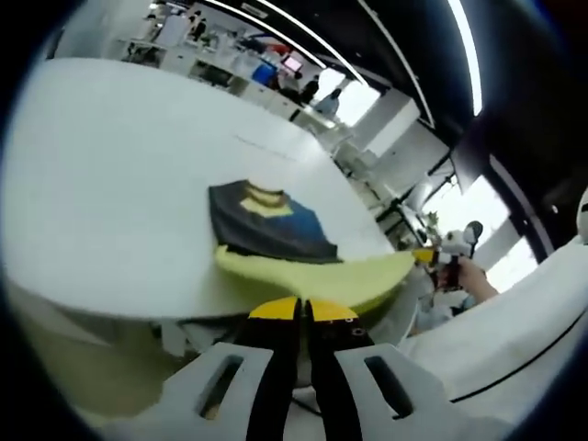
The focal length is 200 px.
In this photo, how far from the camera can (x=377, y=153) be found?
4.444 metres

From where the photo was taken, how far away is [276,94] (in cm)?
221.5

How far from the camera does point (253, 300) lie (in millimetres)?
290

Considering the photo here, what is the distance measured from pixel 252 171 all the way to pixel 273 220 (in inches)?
7.61

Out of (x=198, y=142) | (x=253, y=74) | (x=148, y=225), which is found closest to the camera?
(x=148, y=225)

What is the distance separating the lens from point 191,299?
0.224 m

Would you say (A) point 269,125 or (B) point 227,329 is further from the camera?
(A) point 269,125

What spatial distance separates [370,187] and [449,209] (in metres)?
2.266

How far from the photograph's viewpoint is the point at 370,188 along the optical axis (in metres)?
5.004

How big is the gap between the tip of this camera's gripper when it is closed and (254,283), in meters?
0.216

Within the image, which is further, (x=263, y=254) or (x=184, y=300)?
(x=263, y=254)

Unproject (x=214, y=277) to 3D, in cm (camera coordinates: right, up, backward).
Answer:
(-13.6, -9.6, -27.3)

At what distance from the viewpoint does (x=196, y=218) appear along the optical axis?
322 millimetres

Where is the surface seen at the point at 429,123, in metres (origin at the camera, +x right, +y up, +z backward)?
(3.374, 2.456, -3.902)

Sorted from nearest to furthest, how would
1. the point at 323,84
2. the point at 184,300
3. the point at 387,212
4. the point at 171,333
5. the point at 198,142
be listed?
the point at 171,333
the point at 184,300
the point at 198,142
the point at 387,212
the point at 323,84

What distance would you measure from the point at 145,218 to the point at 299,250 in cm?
32.4

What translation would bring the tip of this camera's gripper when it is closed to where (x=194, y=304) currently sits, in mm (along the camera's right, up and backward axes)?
(-148, -73, -99)

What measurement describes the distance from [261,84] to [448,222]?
13.679 feet

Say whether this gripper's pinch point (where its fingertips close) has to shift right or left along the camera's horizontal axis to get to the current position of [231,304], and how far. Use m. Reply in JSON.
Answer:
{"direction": "left", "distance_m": 0.104}

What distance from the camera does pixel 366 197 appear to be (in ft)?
14.124

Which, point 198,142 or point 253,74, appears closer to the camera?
point 198,142

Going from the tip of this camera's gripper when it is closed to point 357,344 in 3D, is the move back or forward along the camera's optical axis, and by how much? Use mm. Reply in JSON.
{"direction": "back", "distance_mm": 62}

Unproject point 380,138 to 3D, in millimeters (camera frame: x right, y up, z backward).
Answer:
(1865, 1847, -4074)

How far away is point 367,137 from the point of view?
4.154 m

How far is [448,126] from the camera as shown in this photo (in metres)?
3.181

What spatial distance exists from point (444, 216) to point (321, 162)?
11.759 feet

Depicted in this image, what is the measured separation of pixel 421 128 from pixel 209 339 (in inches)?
230.22
